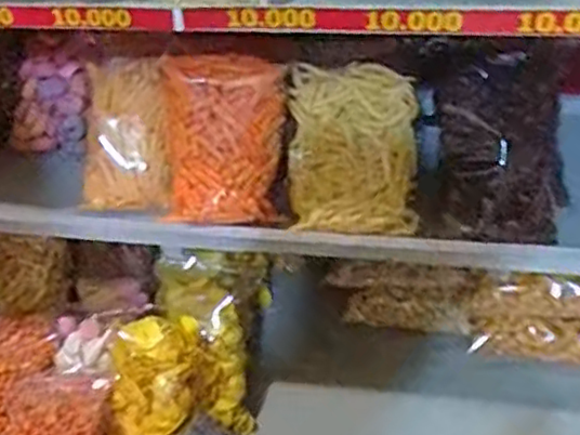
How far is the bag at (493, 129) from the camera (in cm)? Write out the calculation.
Endpoints: (501, 43), (501, 242)
Physical span ≈ 24.1 cm
Span in pixels = 242 - 43 = 199 px
Focal length ≈ 700 px
Distance = focal length × physical span / span in pixels = 700 × 24.1 / 199 = 84.8 cm
